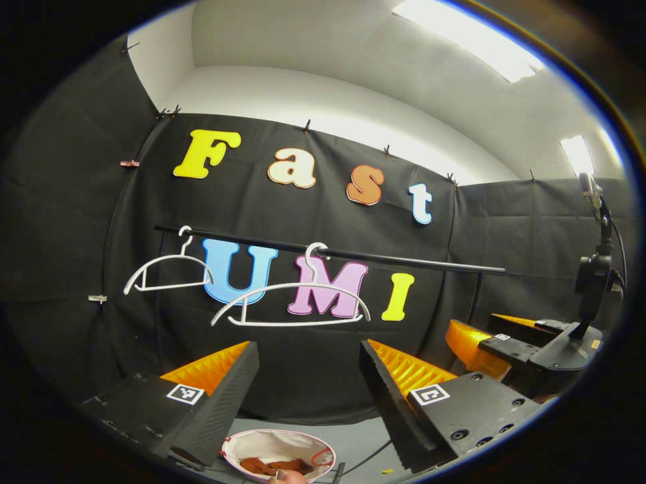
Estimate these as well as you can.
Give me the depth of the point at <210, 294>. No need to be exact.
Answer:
Roughly 80cm.
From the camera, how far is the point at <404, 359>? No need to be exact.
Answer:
I'd say 12cm.
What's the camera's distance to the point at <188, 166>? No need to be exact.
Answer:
It's 87cm away.
